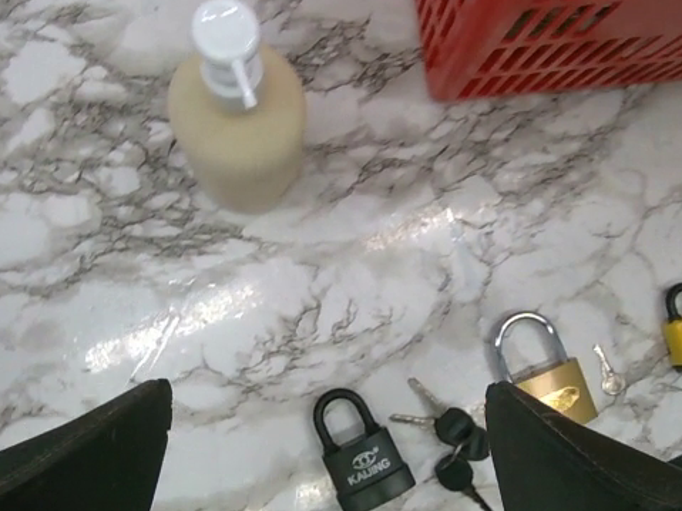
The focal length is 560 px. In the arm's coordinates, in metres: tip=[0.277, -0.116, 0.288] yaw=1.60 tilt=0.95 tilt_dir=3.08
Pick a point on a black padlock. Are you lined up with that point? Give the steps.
Black padlock: at (368, 470)
Spot straight below the gripper: (295, 372)
Gap right in the image ≈ 0.051 m
Gap up in the image ≈ -0.069 m
Image right, in the arm's axes = (cos(yaw), sin(yaw)) = (cos(1.60), sin(1.60)) = (-0.029, 1.000)
Image up, in the arm's axes = (-sin(yaw), cos(yaw)) = (-1.000, -0.029)
Move = gap right × image right + gap up × image up = 0.051 × (-0.029, 1.000) + (-0.069) × (-1.000, -0.029) = (0.068, 0.053) m
Target = tip + move = (0.277, -0.116) + (0.068, 0.053) = (0.345, -0.063) m
Length of the move = √(0.068² + 0.053²) = 0.086 m
Lined up (within 0.02 m)? 0.086 ≥ 0.02, so no
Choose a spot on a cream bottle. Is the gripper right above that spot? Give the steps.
Cream bottle: at (235, 100)
Spot straight below the gripper: (295, 372)
Gap right in the image ≈ -0.035 m
Gap up in the image ≈ 0.136 m
Image right, in the arm's axes = (cos(yaw), sin(yaw)) = (cos(1.60), sin(1.60)) = (-0.029, 1.000)
Image up, in the arm's axes = (-sin(yaw), cos(yaw)) = (-1.000, -0.029)
Move = gap right × image right + gap up × image up = -0.035 × (-0.029, 1.000) + 0.136 × (-1.000, -0.029) = (-0.135, -0.039) m
Target = tip + move = (0.277, -0.116) + (-0.135, -0.039) = (0.142, -0.155) m
Length of the move = √((-0.135)² + (-0.039)²) = 0.141 m
Lined up (within 0.02 m)? 0.141 ≥ 0.02, so no
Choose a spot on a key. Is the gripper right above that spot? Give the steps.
Key: at (453, 471)
Spot straight below the gripper: (295, 372)
Gap right in the image ≈ 0.120 m
Gap up in the image ≈ -0.076 m
Image right, in the arm's axes = (cos(yaw), sin(yaw)) = (cos(1.60), sin(1.60)) = (-0.029, 1.000)
Image up, in the arm's axes = (-sin(yaw), cos(yaw)) = (-1.000, -0.029)
Move = gap right × image right + gap up × image up = 0.120 × (-0.029, 1.000) + (-0.076) × (-1.000, -0.029) = (0.073, 0.122) m
Target = tip + move = (0.277, -0.116) + (0.073, 0.122) = (0.350, 0.006) m
Length of the move = √(0.073² + 0.122²) = 0.142 m
Lined up (within 0.02 m)? 0.142 ≥ 0.02, so no
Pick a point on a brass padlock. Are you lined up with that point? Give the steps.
Brass padlock: at (561, 386)
Spot straight below the gripper: (295, 372)
Gap right in the image ≈ 0.203 m
Gap up in the image ≈ -0.011 m
Image right, in the arm's axes = (cos(yaw), sin(yaw)) = (cos(1.60), sin(1.60)) = (-0.029, 1.000)
Image up, in the arm's axes = (-sin(yaw), cos(yaw)) = (-1.000, -0.029)
Move = gap right × image right + gap up × image up = 0.203 × (-0.029, 1.000) + (-0.011) × (-1.000, -0.029) = (0.005, 0.203) m
Target = tip + move = (0.277, -0.116) + (0.005, 0.203) = (0.282, 0.087) m
Length of the move = √(0.005² + 0.203²) = 0.203 m
Lined up (within 0.02 m)? 0.203 ≥ 0.02, so no
